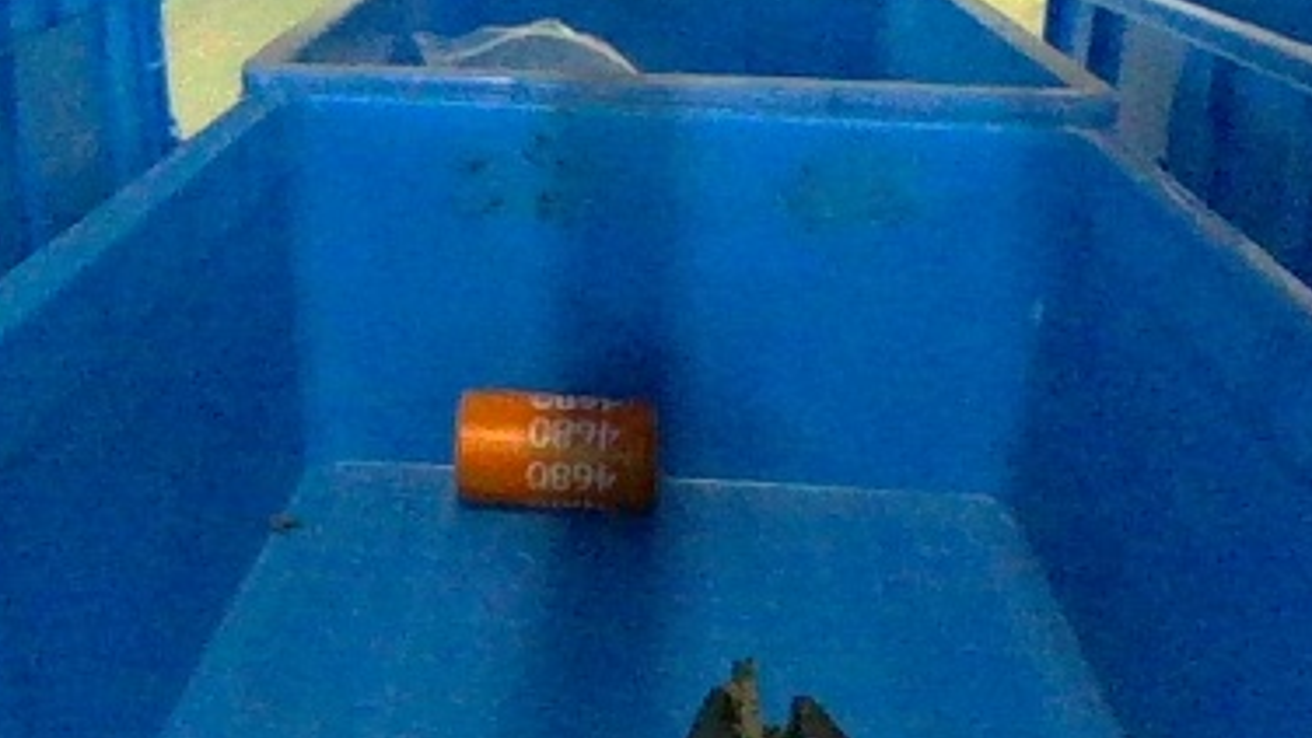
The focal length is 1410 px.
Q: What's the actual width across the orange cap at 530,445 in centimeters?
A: 4.4cm
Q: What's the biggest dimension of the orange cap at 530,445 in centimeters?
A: 7.7cm
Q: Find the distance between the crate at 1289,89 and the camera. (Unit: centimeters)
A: 62.4cm
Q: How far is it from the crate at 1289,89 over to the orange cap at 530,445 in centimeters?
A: 37.7cm
